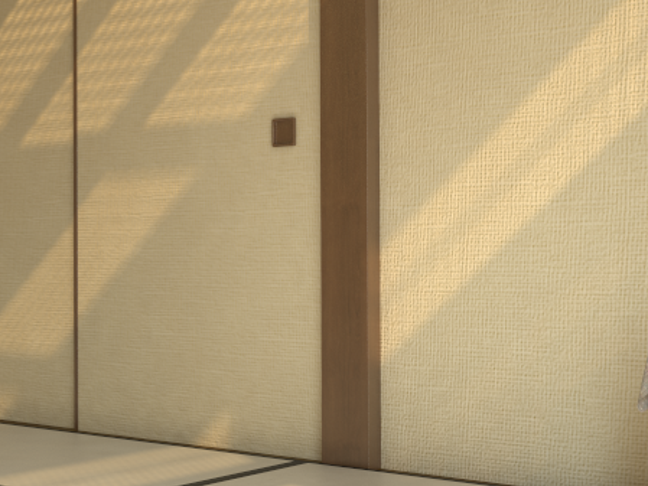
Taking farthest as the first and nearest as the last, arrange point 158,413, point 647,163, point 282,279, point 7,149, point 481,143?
point 7,149, point 158,413, point 282,279, point 481,143, point 647,163

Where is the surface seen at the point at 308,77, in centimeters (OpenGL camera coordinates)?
(-6, 58, -449)

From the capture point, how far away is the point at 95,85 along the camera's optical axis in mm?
5102

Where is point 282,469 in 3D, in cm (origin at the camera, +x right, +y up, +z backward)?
(-14, -74, -421)

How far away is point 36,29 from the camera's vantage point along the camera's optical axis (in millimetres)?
5344

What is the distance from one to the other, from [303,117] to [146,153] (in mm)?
764

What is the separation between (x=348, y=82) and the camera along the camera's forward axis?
4.30 m

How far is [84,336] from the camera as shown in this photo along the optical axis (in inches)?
202

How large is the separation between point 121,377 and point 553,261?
1.89 metres

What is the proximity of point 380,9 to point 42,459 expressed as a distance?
6.31 ft

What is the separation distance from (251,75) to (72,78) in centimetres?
97

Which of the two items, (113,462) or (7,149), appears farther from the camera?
(7,149)

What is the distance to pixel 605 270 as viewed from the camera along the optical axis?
3859mm

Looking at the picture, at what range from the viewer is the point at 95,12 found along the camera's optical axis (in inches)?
201

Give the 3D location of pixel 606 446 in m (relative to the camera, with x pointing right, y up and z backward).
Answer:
(0.83, -0.60, -3.85)

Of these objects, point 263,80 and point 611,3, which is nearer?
point 611,3

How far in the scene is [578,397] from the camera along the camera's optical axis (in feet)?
12.8

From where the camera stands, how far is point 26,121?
5.38m

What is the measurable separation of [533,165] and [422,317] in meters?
0.62

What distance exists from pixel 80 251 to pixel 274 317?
1.03m

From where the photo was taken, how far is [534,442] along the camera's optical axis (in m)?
3.99

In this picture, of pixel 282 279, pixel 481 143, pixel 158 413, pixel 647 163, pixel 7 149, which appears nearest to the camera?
pixel 647 163

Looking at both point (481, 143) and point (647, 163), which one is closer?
point (647, 163)
